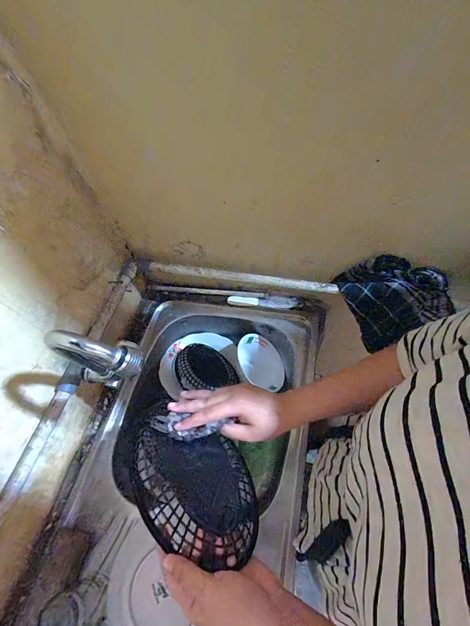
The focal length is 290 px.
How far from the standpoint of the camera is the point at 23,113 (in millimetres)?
426

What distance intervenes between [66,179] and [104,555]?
64.9 centimetres

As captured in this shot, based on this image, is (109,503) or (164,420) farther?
(109,503)

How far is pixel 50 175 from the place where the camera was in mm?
482

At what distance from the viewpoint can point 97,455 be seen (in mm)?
598

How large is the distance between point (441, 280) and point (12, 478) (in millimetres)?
797

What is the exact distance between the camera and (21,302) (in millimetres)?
456

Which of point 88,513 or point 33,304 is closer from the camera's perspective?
point 33,304

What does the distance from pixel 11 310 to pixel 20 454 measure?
8.99 inches

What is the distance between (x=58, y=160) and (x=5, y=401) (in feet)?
1.251

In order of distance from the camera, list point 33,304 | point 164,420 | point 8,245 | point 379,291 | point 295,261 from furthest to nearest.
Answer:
1. point 295,261
2. point 379,291
3. point 33,304
4. point 8,245
5. point 164,420

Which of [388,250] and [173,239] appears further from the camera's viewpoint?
[173,239]

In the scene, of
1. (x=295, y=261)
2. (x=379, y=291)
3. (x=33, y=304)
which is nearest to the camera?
(x=33, y=304)

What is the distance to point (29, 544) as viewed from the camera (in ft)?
1.609

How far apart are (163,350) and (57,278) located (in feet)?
0.973

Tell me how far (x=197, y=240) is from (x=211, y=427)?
1.326 feet

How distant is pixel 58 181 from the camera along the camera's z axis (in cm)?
49.4

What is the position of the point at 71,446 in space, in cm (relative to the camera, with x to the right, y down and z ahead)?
(-31.4, 26.0, 57.3)

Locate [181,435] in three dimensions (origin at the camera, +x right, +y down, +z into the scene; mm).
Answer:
(-63, 152, 354)

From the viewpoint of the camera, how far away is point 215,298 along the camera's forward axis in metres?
0.744

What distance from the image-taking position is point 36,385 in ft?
1.610

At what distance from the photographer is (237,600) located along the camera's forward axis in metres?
0.267

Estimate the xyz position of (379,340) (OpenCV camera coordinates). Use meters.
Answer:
(0.287, 0.053, 0.538)
